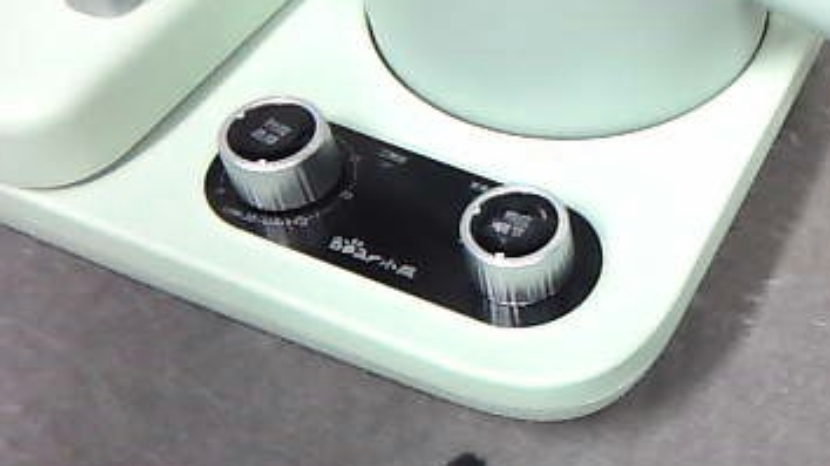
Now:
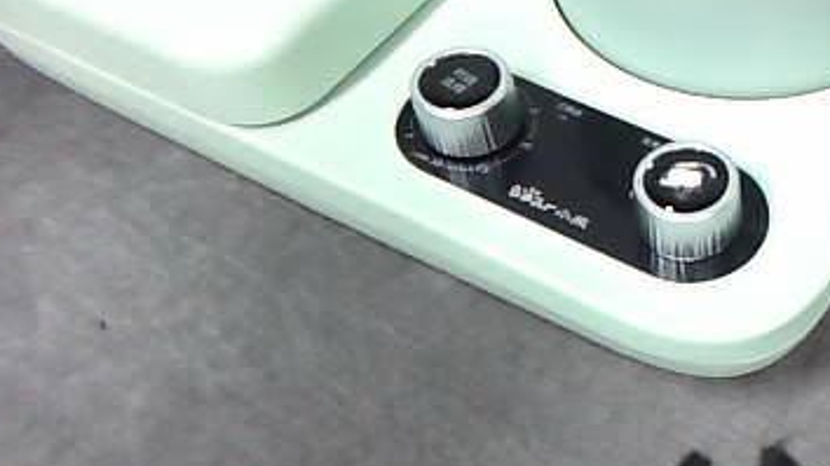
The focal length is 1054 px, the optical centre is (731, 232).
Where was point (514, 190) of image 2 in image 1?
[335, 242]
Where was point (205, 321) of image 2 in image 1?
[4, 398]
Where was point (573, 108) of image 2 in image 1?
[396, 155]
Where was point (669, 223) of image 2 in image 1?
[499, 269]
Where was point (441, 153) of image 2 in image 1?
[255, 207]
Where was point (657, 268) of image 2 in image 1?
[490, 314]
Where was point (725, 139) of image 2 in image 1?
[555, 180]
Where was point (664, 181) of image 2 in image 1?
[492, 226]
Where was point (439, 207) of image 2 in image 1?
[255, 264]
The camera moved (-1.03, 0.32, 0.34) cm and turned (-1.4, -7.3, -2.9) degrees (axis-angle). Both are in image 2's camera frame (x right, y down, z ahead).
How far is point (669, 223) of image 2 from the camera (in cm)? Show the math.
Same point in image 1: (499, 269)
Lens distortion: small
Without the rotation = (499, 269) rotated by (1.4, 7.3, 2.9) degrees = (636, 235)
Shift in x = 636 - 669 = -33 px
Pixels from centre = 636 - 731 = -95 px
Depth = (focal length · move right - pixels from centre · move ahead) / shift = (1054 · (-1.03) - (-95) · 0.34) / (-33) = (-1085.62 - (-32.3)) / (-33) = -1053.32 / (-33) = 31.9 cm
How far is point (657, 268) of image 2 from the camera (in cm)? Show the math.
Same point in image 1: (490, 314)
Lens distortion: small
Without the rotation = (490, 314) rotated by (1.4, 7.3, 2.9) degrees = (625, 278)
Shift in x = 625 - 657 = -32 px
Pixels from centre = 625 - 731 = -106 px
Depth = (focal length · move right - pixels from centre · move ahead) / shift = (1054 · (-1.03) - (-106) · 0.34) / (-32) = (-1085.62 - (-36.04)) / (-32) = -1049.58 / (-32) = 32.8 cm
